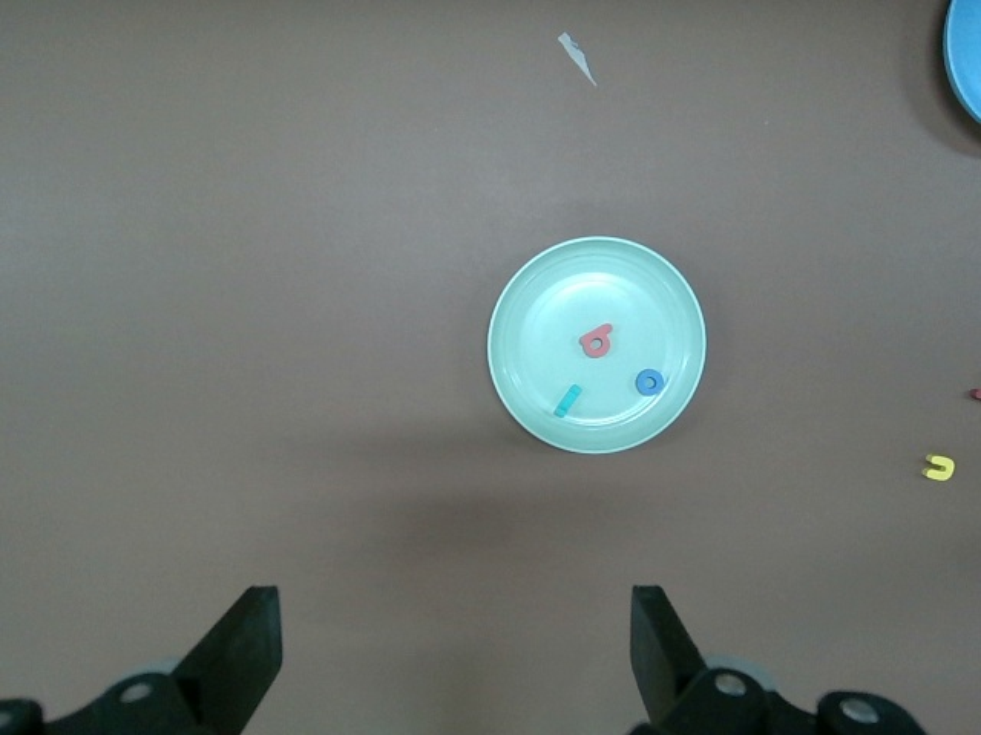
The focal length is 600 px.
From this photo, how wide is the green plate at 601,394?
0.196 metres or so.

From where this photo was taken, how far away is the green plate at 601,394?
Roughly 0.563 metres.

